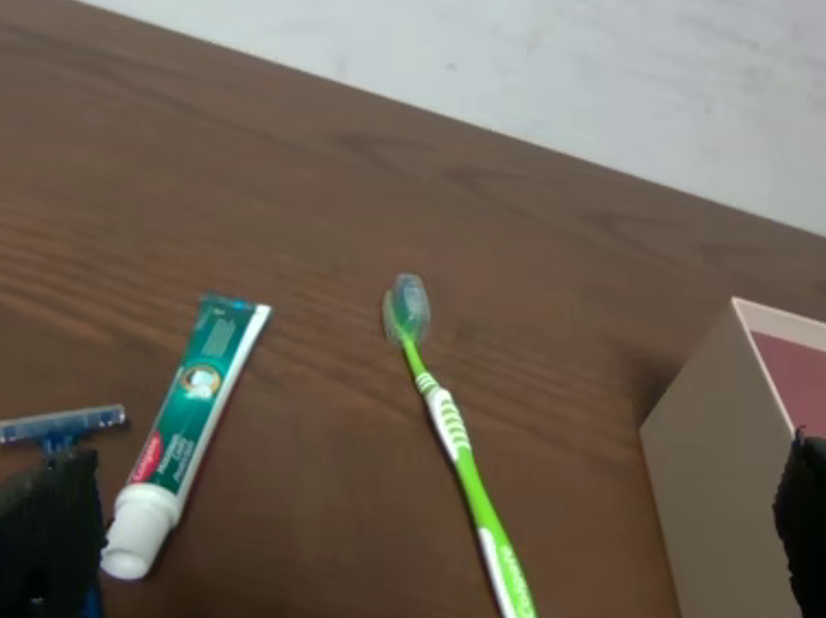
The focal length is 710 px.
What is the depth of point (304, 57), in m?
0.605
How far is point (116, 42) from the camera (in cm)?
54.8
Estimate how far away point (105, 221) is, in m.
0.374
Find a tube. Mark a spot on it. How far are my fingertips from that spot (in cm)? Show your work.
Where the fingertips would meet: pixel (420, 479), depth ≈ 9.5 cm
Tube: pixel (230, 324), depth ≈ 32.5 cm
Ahead = object depth − fingertip depth = 32.5 − 9.5 = 23.0 cm
Right of the fingertips ≈ -8.9 cm
Down from the fingertips ≈ 1.0 cm
Straight-line distance = √(ahead² + right² + down²) = √(23.0² + (-8.9)² + 1.0²) = 24.7 cm
